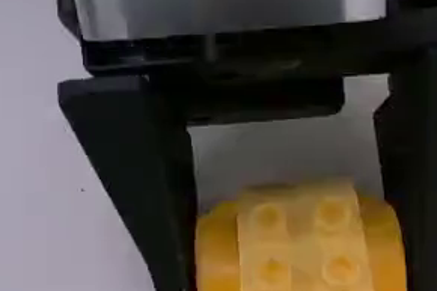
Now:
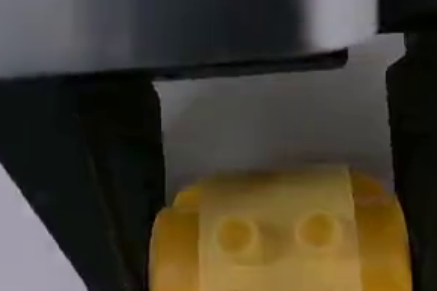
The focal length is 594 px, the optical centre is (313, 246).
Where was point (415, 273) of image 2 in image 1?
moved
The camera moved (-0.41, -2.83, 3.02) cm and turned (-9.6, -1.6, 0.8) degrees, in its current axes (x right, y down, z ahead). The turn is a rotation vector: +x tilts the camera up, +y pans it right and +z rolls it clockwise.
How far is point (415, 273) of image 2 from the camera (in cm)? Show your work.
In image 1: it moved, so can't triangulate
Depth by eye: about 12.4 cm
